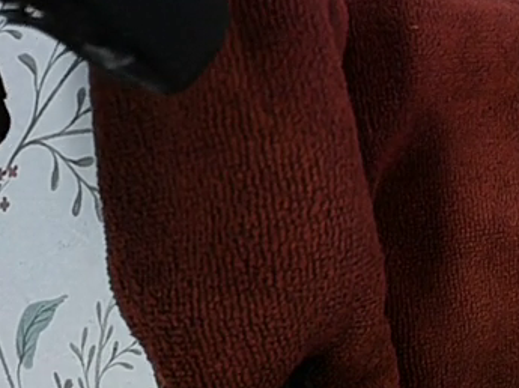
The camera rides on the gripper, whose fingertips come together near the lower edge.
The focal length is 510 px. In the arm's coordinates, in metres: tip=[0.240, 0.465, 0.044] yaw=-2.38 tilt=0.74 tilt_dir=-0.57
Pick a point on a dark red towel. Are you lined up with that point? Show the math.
Dark red towel: at (351, 205)
Going straight down, the gripper lands at: (265, 351)
Error right in the picture ~ 0.023 m
Error up in the picture ~ 0.033 m
Picture right, in the arm's axes = (cos(yaw), sin(yaw)) = (cos(-2.38), sin(-2.38)) = (-0.724, -0.690)
Picture up, in the arm's axes = (-sin(yaw), cos(yaw)) = (0.690, -0.724)
Move = error right * picture right + error up * picture up = 0.023 * (-0.724, -0.690) + 0.033 * (0.690, -0.724) = (0.006, -0.040) m
Goal = tip + move = (0.240, 0.465) + (0.006, -0.040) = (0.246, 0.425) m
Length of the move = sqrt(0.006**2 + (-0.040)**2) = 0.040 m
Lined up (within 0.02 m)? 0.040 >= 0.02, so no
